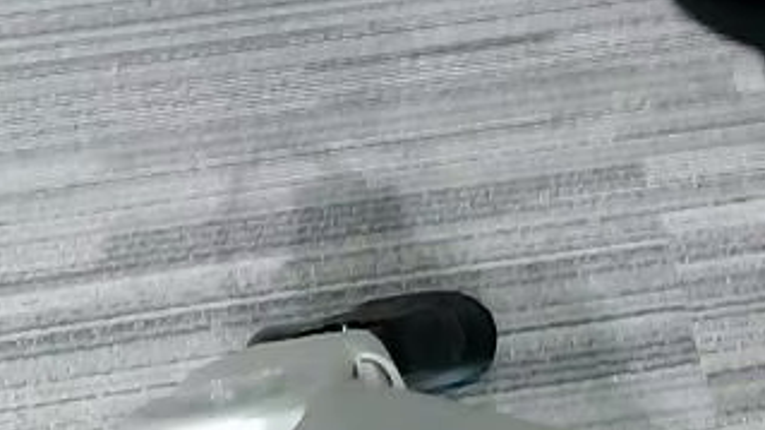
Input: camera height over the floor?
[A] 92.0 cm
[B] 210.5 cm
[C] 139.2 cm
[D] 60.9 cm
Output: D
